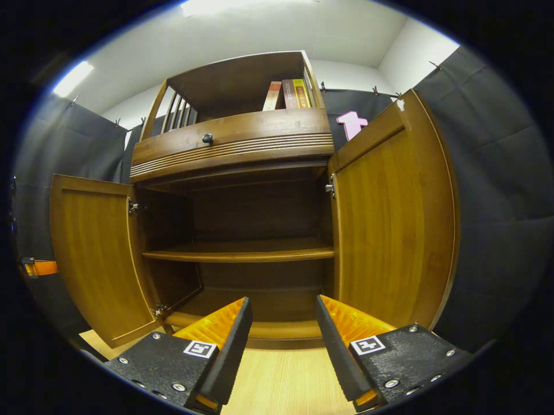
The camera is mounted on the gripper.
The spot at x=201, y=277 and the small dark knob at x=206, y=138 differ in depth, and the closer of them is the small dark knob at x=206, y=138.
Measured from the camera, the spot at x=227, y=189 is 82.8cm away.
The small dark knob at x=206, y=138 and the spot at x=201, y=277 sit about 79.2cm from each other.
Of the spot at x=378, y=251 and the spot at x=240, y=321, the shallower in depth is the spot at x=240, y=321.
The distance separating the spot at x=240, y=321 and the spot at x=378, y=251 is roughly 20.5cm.
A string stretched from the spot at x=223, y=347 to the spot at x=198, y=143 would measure 47.1cm.
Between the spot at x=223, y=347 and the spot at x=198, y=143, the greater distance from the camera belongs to the spot at x=198, y=143.
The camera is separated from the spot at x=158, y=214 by 57.1cm.
